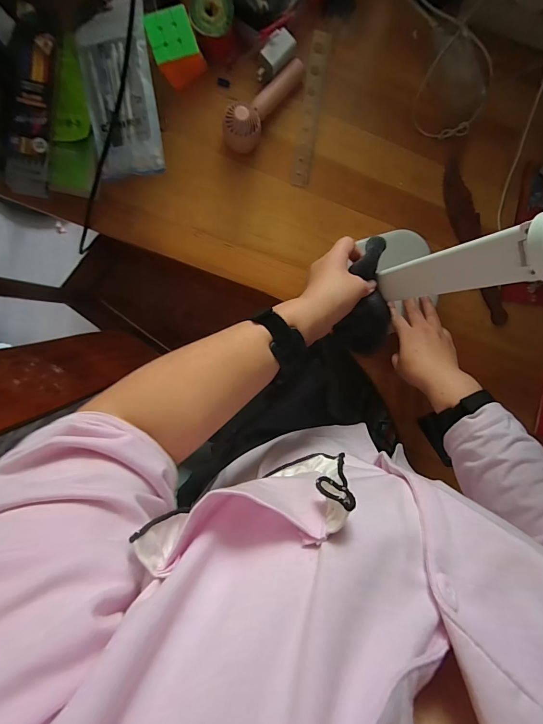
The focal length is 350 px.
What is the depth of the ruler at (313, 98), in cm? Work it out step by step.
Edges: (322, 30), (298, 186)
Actual size ≈ 23.2 cm
Apparent size = √((322 − 298)² + (186 − 30)²) = 158 px
Depth = focal length × actual size / apparent size = 350 × 23.2 / 158 = 51.4 cm
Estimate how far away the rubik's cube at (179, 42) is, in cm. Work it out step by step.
Edges: (160, 9), (189, 84)
Actual size ≈ 10.7 cm
Apparent size = √((189 − 160)² + (84 − 9)²) = 80 px
Depth = focal length × actual size / apparent size = 350 × 10.7 / 80 = 46.8 cm
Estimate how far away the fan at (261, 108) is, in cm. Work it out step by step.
Edges: (297, 57), (229, 149)
Actual size ≈ 15.9 cm
Apparent size = √((297 − 229)² + (149 − 57)²) = 114 px
Depth = focal length × actual size / apparent size = 350 × 15.9 / 114 = 48.8 cm
